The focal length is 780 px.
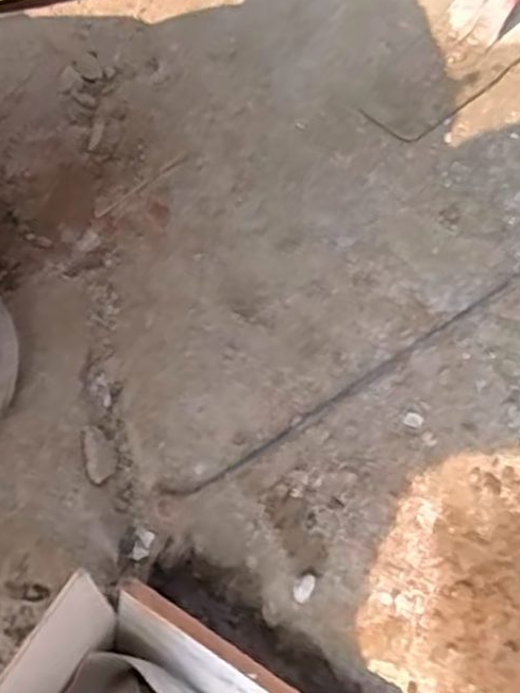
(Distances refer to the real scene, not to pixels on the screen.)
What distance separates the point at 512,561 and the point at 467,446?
0.068 m

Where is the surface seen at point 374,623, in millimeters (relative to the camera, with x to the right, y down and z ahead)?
(63, 148, 454)

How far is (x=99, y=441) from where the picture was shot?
0.485m

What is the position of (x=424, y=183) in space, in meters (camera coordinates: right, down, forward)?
(0.125, -0.125, 0.576)

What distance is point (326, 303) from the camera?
0.529 m

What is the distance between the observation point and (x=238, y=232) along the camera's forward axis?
55.0 centimetres

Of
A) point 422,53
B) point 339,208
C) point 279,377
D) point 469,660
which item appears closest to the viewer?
point 469,660

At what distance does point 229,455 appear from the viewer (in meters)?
0.483

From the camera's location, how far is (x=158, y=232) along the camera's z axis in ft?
1.795

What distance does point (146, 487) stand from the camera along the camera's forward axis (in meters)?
0.486

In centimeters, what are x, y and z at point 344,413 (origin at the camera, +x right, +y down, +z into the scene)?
(5.2, 4.0, 49.6)

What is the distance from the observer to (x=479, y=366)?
515mm

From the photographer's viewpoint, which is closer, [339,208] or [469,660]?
[469,660]

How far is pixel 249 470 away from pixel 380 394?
0.096 metres

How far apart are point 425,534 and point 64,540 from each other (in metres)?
0.208

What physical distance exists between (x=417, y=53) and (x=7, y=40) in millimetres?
347

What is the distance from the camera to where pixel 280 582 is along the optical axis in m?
0.459

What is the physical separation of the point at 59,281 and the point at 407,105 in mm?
301

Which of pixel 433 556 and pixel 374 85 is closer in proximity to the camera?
pixel 433 556

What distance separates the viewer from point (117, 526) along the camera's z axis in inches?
19.06

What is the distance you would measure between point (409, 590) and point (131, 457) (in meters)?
0.179

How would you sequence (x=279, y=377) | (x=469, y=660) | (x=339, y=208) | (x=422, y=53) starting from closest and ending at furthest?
1. (x=469, y=660)
2. (x=279, y=377)
3. (x=339, y=208)
4. (x=422, y=53)

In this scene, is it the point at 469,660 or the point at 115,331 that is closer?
the point at 469,660
